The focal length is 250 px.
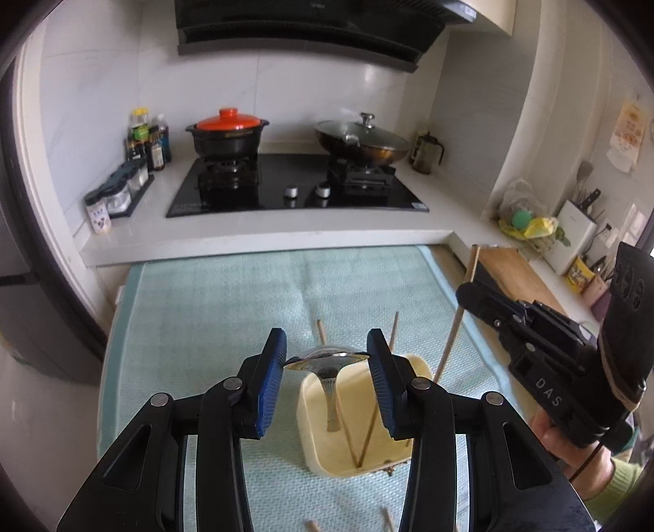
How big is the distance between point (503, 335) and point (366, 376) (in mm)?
218

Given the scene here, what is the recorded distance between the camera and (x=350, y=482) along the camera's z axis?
26.8 centimetres

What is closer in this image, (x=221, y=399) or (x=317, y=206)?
(x=221, y=399)

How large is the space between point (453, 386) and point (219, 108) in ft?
3.706

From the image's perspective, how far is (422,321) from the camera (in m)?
0.505

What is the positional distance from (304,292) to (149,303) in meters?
0.333

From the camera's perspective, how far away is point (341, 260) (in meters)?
0.591

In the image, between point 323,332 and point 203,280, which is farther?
point 203,280

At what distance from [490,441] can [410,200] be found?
0.807 m

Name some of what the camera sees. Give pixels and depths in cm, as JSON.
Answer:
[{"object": "green mat", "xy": [204, 311], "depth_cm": 44.5}, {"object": "cream holder", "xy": [354, 399], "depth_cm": 32.7}, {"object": "spoon", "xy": [327, 361], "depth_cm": 11.0}]

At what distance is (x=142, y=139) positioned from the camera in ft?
2.058

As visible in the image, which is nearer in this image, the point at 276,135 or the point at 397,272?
the point at 397,272

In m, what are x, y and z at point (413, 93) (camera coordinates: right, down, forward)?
(0.396, -0.794, 0.879)

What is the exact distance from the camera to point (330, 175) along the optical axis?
81.4 centimetres

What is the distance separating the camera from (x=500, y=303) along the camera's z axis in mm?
138

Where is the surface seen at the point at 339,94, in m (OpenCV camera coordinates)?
(0.058, -0.717, 0.846)

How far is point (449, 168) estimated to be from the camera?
922 millimetres

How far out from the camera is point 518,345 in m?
0.117
